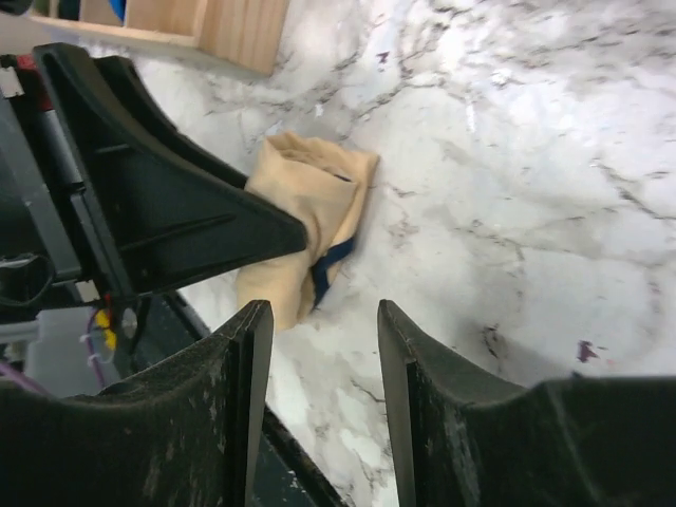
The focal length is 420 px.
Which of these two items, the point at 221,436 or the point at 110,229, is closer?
the point at 221,436

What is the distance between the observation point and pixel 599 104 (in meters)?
0.136

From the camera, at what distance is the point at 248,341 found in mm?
109

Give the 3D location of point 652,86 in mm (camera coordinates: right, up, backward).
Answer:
(96, 53, -126)

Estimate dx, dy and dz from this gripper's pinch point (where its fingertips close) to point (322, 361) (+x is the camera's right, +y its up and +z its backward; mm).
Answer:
(-4, -38, -78)

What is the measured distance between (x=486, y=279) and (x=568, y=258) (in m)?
0.031

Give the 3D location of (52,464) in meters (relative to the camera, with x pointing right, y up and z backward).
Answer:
(-0.030, -0.021, -0.042)

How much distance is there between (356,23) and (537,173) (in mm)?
122

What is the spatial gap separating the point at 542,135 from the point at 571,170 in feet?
0.055

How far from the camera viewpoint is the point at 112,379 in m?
0.451

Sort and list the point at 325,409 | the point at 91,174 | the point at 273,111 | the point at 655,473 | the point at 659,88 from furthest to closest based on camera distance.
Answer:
the point at 273,111 → the point at 325,409 → the point at 91,174 → the point at 659,88 → the point at 655,473

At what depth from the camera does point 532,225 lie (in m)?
0.151

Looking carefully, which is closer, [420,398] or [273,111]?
[420,398]

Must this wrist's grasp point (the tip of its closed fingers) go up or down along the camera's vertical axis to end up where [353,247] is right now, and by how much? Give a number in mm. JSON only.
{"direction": "up", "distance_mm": 24}

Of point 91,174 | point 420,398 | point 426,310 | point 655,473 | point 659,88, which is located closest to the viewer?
point 655,473

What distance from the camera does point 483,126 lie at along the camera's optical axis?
16.3 cm

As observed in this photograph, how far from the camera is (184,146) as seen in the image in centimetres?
20.0

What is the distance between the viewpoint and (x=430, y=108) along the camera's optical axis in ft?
0.588

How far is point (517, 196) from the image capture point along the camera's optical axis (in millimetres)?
155

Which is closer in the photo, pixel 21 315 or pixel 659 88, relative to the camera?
pixel 659 88

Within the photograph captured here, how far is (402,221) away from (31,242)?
6.28 inches

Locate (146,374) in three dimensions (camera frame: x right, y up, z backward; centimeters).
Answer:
(-3.9, -2.4, -8.3)

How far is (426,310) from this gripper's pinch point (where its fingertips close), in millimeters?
55

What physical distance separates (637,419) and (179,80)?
1.244ft

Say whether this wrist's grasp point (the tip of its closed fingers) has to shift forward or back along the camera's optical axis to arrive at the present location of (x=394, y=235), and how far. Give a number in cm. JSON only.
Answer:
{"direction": "forward", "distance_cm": 4.4}

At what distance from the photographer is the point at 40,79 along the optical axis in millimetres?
150

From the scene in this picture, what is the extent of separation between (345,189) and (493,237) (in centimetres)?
6.8
